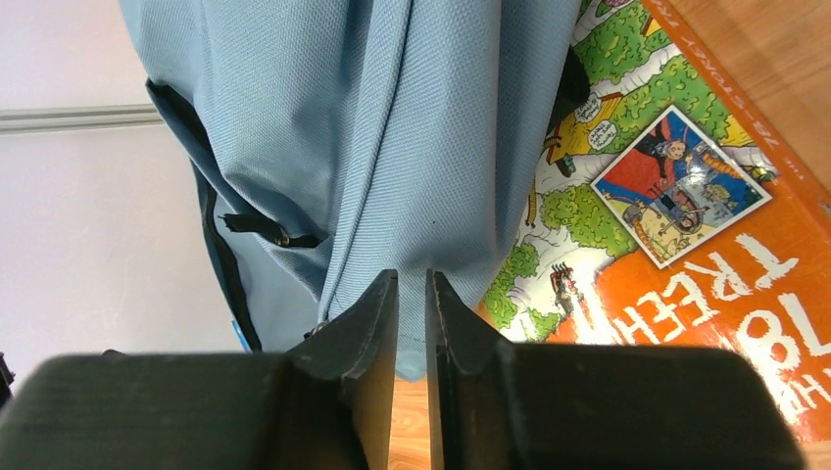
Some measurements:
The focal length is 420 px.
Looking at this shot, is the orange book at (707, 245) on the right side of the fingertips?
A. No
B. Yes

B

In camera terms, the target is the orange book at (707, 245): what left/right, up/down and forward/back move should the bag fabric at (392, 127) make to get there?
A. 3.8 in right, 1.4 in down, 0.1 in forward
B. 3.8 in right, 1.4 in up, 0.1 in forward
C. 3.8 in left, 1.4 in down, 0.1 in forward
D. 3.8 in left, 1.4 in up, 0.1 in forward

A

